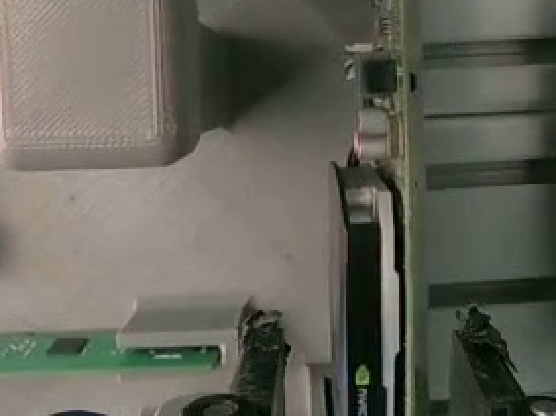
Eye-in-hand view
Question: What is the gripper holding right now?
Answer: The gripper doesn't appear to be holding anything, as there is an open gap between its two dark fingers.

Question: what is distance between the grey block at (89, 65) and the gpu at (372, 224)
Answer: 84 mm

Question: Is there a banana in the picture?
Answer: No, there is no banana in the picture.

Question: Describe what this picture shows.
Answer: A robot gripper's two dark, worn fingers point into view from the bottom, with a graphics card standing on edge beyond them, a smaller green circuit board in a grey holder at the lower left, a large grey rounded block at the upper left, and a grey panel with dark slots on the right.

